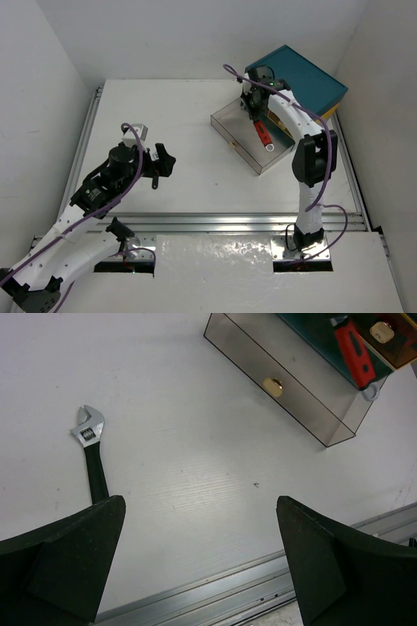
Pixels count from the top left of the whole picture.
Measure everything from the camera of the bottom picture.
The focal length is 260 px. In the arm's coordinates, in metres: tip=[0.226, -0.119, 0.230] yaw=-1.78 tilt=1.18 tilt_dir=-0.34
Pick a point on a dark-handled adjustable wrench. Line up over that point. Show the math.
Dark-handled adjustable wrench: pixel (89, 446)
Spot straight below the gripper: (157, 526)
Gap right in the image ≈ -0.101 m
Gap up in the image ≈ 0.107 m
Image right, in the arm's axes = (cos(yaw), sin(yaw)) = (cos(-1.78), sin(-1.78)) = (-0.208, -0.978)
Image up, in the arm's axes = (-sin(yaw), cos(yaw)) = (0.978, -0.208)
Move = gap right × image right + gap up × image up = -0.101 × (-0.208, -0.978) + 0.107 × (0.978, -0.208) = (0.126, 0.077) m
Goal = tip + move = (0.226, -0.119) + (0.126, 0.077) = (0.352, -0.042) m
Distance to move = √(0.126² + 0.077²) = 0.148 m
Lined up before the move (within 0.02 m)? 0.148 ≥ 0.02, so no
